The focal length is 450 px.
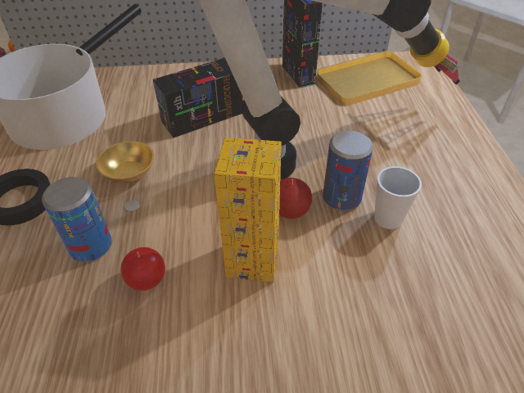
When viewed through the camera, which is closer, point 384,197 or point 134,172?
point 384,197

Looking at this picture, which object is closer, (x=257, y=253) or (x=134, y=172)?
(x=257, y=253)

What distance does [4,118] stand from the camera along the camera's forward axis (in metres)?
0.834

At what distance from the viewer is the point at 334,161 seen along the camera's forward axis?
0.691 meters

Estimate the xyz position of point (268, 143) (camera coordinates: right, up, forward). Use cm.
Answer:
(0.8, 6.4, 55.2)

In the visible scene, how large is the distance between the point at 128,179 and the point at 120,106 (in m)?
0.266

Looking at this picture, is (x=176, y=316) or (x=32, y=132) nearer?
(x=176, y=316)

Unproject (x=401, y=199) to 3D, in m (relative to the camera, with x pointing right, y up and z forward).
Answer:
(0.205, -0.004, 0.665)

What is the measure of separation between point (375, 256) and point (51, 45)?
76.0 cm

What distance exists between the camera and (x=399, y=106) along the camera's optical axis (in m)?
0.960

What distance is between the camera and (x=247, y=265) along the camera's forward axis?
0.639 meters

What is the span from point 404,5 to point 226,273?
46.9 cm

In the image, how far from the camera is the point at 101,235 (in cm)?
67.1

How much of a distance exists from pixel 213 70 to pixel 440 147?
0.460m

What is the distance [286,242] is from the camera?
71.2 centimetres

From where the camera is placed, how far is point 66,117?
842mm

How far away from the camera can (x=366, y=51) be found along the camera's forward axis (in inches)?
58.01
